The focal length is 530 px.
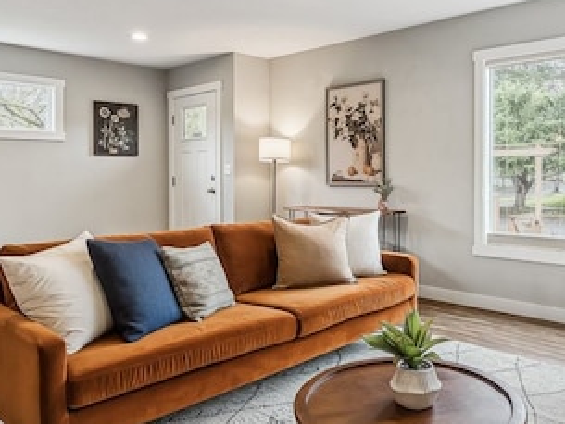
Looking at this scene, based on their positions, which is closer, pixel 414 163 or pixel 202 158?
pixel 414 163

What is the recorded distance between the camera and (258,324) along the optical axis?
2.59m

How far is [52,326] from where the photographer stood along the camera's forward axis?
7.37ft

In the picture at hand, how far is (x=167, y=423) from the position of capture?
2.58m

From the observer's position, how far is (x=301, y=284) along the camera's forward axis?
3.24 metres

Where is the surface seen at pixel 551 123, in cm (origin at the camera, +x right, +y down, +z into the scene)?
(214, -71, 385)

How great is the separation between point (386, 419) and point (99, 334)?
50.7 inches

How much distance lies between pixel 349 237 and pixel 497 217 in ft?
5.03

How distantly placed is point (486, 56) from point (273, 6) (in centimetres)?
179

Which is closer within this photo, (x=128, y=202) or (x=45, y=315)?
(x=45, y=315)

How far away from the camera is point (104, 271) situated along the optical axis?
2462 millimetres

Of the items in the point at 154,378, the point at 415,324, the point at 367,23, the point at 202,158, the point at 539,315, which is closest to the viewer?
the point at 415,324

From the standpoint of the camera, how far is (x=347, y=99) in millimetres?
5239

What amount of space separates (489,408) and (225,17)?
3.82 m

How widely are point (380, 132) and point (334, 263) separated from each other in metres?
2.08

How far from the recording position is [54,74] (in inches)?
241

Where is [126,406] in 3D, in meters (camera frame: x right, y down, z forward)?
(-0.58, 0.75, 2.21)

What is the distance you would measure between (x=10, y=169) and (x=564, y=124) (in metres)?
5.39

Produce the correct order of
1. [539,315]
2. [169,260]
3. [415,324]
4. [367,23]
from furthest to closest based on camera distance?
[367,23]
[539,315]
[169,260]
[415,324]

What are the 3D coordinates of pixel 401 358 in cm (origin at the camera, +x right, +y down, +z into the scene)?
(43, 51, 184)

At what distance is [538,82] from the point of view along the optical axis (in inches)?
154

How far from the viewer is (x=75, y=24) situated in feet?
16.2

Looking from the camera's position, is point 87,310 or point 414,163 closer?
point 87,310
